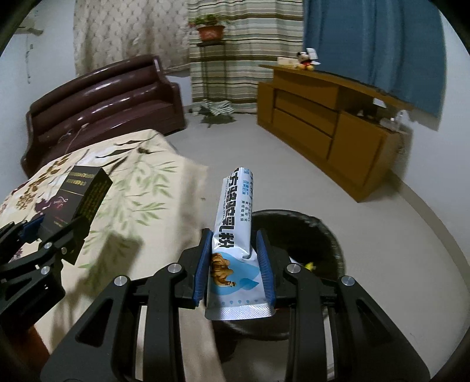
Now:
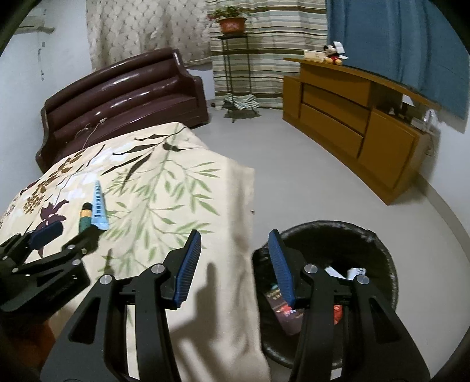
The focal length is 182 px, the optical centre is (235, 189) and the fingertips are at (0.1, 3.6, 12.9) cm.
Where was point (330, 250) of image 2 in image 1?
[280, 236]
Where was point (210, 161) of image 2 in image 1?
[171, 160]
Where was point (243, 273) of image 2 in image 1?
[189, 241]
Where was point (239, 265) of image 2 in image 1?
[186, 234]
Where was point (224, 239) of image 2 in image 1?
[174, 215]
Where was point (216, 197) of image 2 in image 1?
[172, 186]
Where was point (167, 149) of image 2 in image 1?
[140, 152]
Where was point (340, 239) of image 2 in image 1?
[288, 226]
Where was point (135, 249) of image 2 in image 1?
[112, 224]
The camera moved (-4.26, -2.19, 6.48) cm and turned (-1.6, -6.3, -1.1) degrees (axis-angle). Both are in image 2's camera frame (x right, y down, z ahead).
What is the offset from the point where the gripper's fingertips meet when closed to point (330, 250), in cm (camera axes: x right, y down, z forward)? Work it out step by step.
In image 1: (280, 236)
Lens distortion: too large to triangulate
Depth ≈ 29.2 cm
Right of the camera ≈ 17.8 cm
Down from the camera ≈ 11.3 cm
From the fingertips = (right, down, depth) - fingertips = (17.8, 11.3, 29.2) - (0.1, 3.6, 12.9) = (17.7, 7.7, 16.3) cm
Between the fingers? no
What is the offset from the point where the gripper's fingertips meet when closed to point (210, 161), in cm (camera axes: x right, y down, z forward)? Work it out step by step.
In image 1: (171, 160)
Lens distortion: too large to triangulate
Depth ≈ 25.1 cm
Right of the camera = (x - centre x) * depth / focal length = (210 - 235) * 25.1 / 182 = -3.4 cm
Down from the camera = (y - centre y) * depth / focal length = (161 - 189) * 25.1 / 182 = -3.9 cm
From the fingertips = (right, down, depth) - fingertips = (-3.4, -3.9, 25.1) - (0.1, 3.6, 12.9) = (-3.5, -7.5, 12.2) cm
Between the fingers? no
